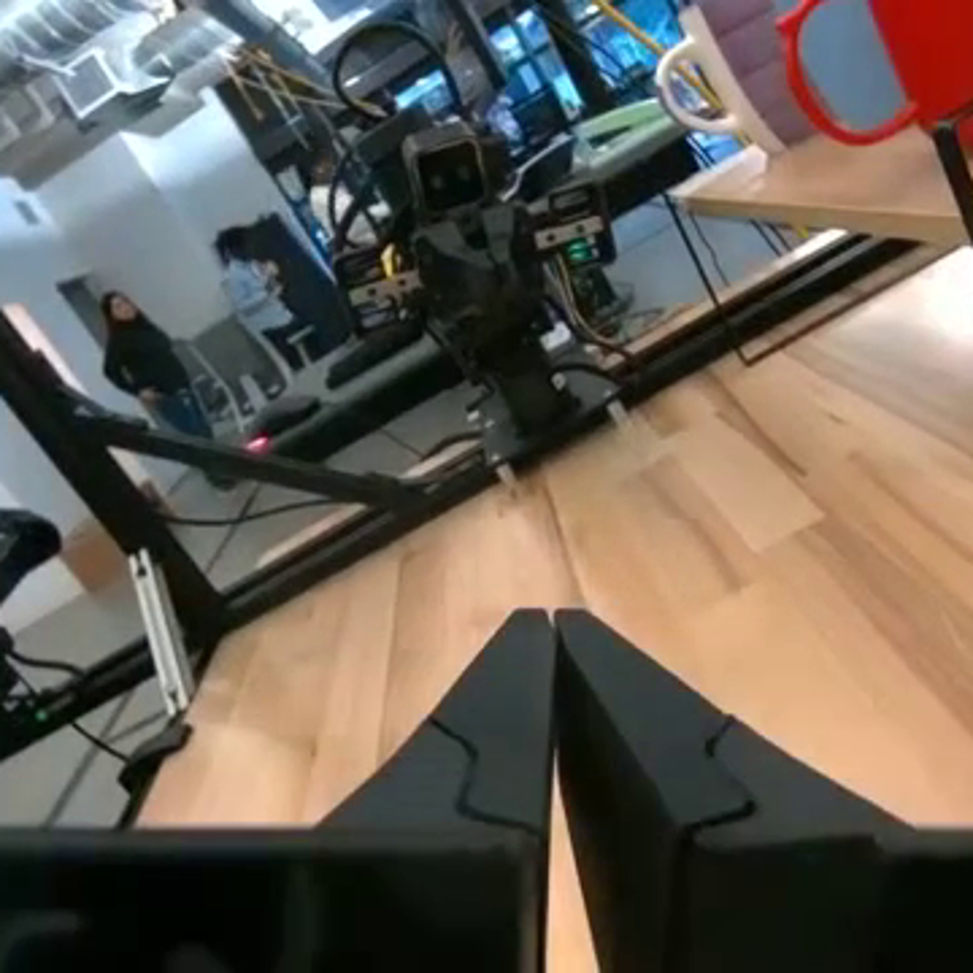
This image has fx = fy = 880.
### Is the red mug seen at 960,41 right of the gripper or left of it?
right

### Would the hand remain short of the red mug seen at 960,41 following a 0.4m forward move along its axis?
no

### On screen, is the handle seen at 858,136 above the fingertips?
yes

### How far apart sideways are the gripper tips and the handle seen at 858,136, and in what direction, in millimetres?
136mm right

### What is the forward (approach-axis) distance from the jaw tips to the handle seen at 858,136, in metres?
0.27m

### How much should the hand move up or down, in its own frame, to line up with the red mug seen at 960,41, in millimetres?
96mm up

